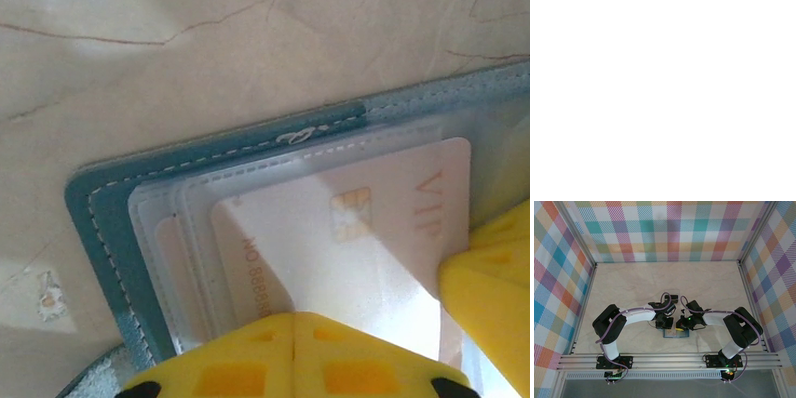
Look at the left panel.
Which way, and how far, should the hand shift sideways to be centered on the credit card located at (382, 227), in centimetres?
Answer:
About 1.9 cm right.
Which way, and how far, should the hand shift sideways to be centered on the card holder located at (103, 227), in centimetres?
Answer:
About 3.4 cm left.
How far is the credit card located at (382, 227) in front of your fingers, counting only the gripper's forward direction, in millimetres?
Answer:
I'd say 9 mm.
